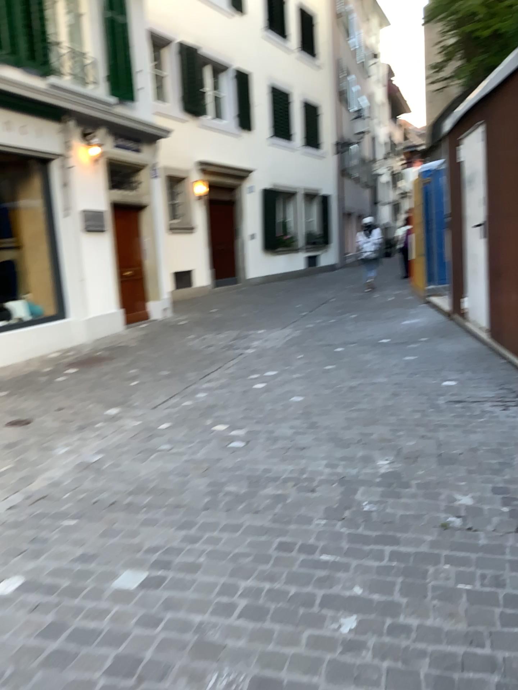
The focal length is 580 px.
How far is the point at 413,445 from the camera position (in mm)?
3365

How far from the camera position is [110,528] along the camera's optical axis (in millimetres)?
2662

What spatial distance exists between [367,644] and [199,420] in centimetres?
259

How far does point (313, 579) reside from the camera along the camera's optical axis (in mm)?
2123

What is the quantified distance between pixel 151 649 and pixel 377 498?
1294mm

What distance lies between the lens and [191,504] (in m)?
2.85

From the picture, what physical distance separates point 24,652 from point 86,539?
2.39 feet

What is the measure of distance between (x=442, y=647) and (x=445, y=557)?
0.49 meters

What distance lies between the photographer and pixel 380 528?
244 cm

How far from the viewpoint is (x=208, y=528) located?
2.59m

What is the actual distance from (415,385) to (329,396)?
0.70 m

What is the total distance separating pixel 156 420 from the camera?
429cm

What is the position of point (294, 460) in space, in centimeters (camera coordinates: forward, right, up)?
(329, 21, -70)

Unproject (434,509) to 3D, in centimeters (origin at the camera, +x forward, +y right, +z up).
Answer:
(256, 78, -76)

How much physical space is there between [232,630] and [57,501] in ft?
4.89

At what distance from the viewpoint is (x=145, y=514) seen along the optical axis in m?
2.77

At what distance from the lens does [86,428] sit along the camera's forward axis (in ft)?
13.8

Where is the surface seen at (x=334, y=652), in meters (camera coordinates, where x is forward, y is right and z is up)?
(1.73, 0.23, -0.95)
